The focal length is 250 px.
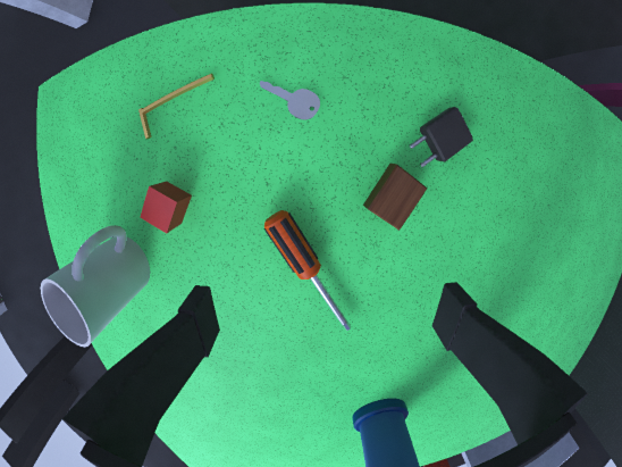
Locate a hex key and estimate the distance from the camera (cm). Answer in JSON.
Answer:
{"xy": [168, 98], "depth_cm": 17.2}

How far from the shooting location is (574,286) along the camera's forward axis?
0.894 ft

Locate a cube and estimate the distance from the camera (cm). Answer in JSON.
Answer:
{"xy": [165, 206], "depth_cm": 17.9}

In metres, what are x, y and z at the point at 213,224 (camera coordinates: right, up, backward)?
(-0.089, 0.008, -0.216)

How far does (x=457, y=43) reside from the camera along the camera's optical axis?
6.42 inches

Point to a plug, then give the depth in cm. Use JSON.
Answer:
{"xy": [444, 135], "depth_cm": 17.9}

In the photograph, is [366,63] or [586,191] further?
[586,191]

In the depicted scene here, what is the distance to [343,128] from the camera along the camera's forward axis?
7.59 inches

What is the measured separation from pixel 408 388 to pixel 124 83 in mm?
521

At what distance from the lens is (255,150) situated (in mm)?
197

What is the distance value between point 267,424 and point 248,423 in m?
0.033

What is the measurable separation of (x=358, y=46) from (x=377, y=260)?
19.7 cm

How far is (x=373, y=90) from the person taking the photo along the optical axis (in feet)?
0.597

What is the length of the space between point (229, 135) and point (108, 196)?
15.4 centimetres

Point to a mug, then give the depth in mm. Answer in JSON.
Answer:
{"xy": [97, 284], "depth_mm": 150}

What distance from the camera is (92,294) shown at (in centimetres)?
14.1

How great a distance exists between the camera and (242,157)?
0.649 ft

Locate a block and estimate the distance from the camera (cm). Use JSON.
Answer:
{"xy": [395, 196], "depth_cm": 19.3}

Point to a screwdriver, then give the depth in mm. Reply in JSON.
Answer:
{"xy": [299, 255], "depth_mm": 202}

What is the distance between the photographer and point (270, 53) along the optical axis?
169mm

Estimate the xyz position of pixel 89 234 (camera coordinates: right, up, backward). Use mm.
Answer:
(-265, -4, -215)

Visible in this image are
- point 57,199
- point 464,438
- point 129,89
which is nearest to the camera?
point 129,89

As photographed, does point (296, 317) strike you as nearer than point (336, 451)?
Yes
